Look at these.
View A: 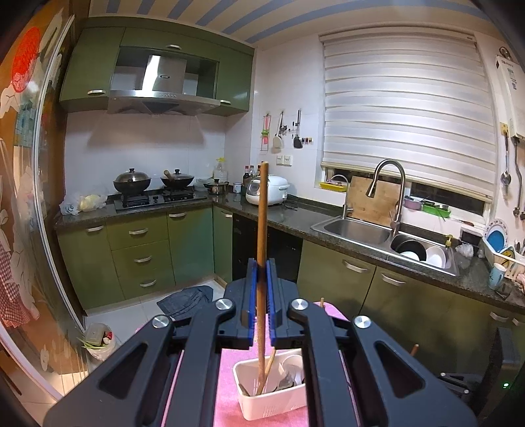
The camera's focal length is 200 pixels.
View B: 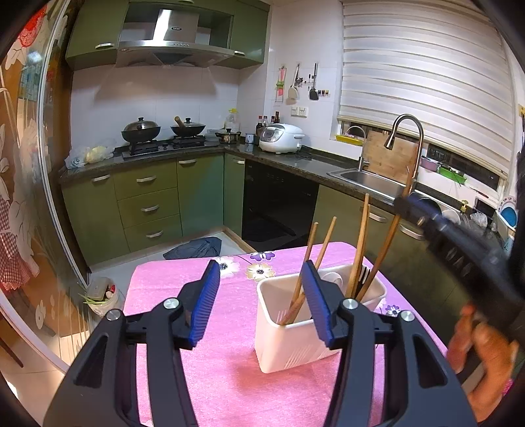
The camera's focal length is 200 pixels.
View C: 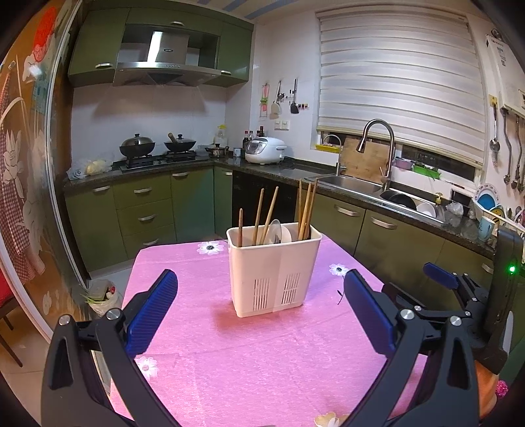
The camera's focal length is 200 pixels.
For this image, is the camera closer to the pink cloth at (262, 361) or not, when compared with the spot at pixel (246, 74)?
yes

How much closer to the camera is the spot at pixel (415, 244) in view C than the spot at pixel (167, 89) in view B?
0.79 meters

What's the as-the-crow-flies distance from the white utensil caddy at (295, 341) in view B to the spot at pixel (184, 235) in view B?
about 1.61 meters

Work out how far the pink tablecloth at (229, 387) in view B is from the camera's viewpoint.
about 0.21 meters

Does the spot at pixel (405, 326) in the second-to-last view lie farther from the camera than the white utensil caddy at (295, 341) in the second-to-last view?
no

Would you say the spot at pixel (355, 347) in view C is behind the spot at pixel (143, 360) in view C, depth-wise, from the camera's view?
yes

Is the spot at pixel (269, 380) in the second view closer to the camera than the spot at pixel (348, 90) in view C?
yes

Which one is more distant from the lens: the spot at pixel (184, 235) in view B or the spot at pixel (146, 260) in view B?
the spot at pixel (184, 235) in view B

